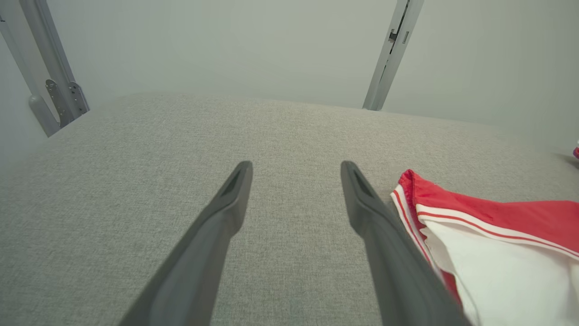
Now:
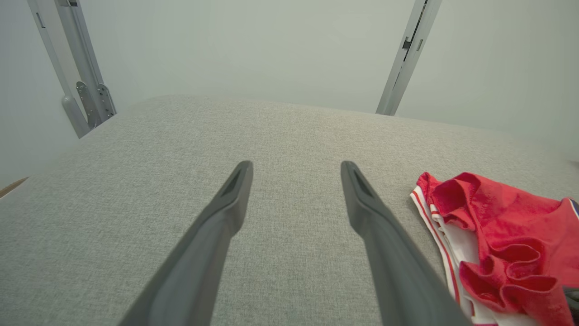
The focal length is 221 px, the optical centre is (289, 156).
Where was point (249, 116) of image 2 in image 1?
[227, 114]
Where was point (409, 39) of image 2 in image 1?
[395, 31]
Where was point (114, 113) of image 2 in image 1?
[86, 112]
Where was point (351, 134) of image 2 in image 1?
[335, 132]
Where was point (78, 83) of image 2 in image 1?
[47, 81]
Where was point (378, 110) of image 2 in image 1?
[365, 105]
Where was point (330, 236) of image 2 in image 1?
[311, 247]
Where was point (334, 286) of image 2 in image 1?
[314, 305]
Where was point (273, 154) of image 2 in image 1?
[251, 156]
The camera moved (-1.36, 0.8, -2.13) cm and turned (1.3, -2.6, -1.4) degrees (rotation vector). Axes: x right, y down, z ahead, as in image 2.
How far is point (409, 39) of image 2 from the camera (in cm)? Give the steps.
Same point in image 1: (395, 31)
Lens distortion: small
Without the rotation = (395, 31) rotated by (-1.3, 2.6, 1.4) degrees = (409, 37)
Parallax in y = 37 - 39 = -2 px, too small to triangulate
Estimated depth ~ 66.5 cm
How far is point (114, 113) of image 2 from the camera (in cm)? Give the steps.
Same point in image 1: (86, 112)
Lens distortion: too large to triangulate
Estimated depth ~ 79.2 cm
